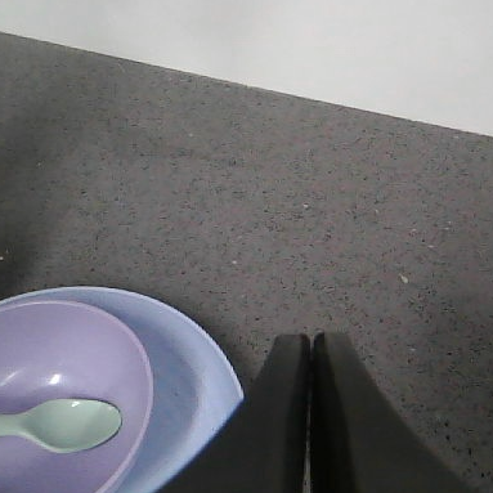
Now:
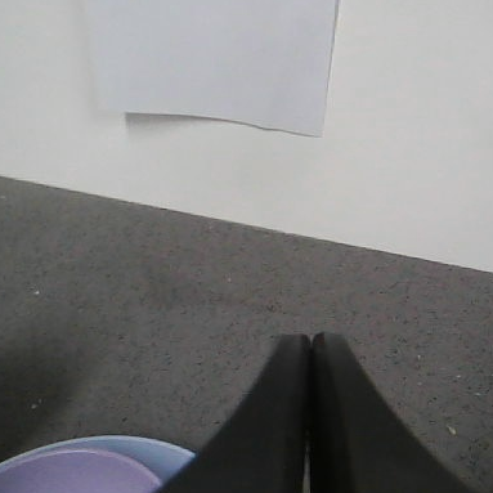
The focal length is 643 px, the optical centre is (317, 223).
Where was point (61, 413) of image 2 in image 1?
[28, 265]
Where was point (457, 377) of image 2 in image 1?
[412, 231]
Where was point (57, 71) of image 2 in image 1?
out of view
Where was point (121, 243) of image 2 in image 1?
[77, 95]
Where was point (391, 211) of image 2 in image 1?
[356, 65]
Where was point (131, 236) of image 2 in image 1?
[87, 87]
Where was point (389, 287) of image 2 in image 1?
[351, 144]
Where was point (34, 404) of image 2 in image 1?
[1, 256]
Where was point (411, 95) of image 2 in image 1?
out of view
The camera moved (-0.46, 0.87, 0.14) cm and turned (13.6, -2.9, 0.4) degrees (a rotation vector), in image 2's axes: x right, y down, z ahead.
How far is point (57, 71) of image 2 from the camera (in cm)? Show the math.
Match in image 1: out of view, so can't triangulate
Depth ≈ 61.2 cm
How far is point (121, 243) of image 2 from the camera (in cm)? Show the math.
Match in image 1: (77, 95)
Lens distortion: small
Corrected for the turn = (77, 95) rotated by (-13.6, 2.9, -0.4) degrees = (117, 252)
Disparity in y = 252 − 243 = 9 px, too small to triangulate
Depth ≈ 62.6 cm
